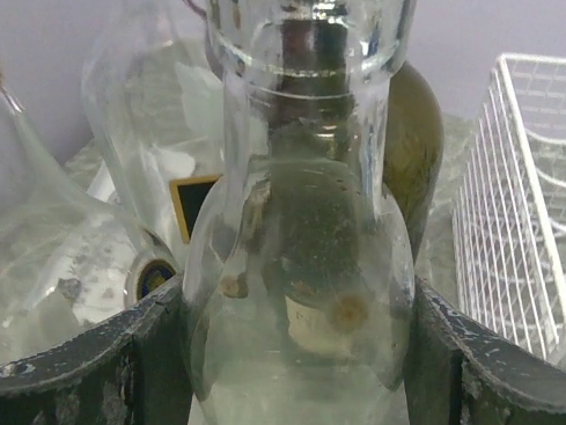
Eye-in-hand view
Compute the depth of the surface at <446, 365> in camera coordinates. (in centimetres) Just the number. 8.5
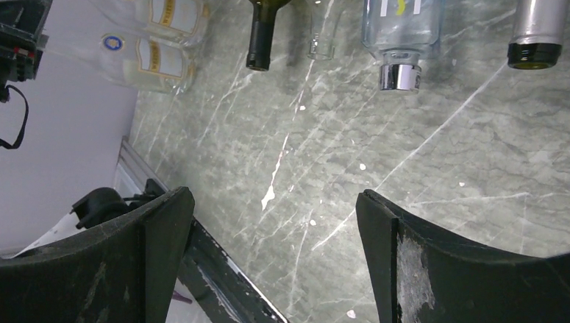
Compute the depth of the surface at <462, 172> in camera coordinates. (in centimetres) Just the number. 27.3
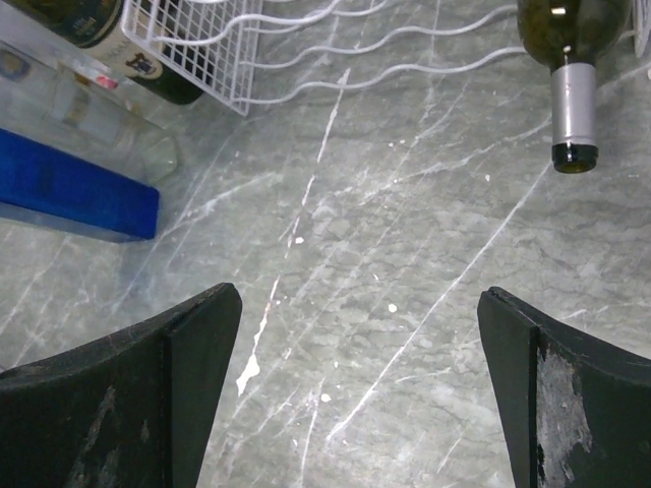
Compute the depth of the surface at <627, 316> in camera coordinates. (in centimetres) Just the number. 27.8
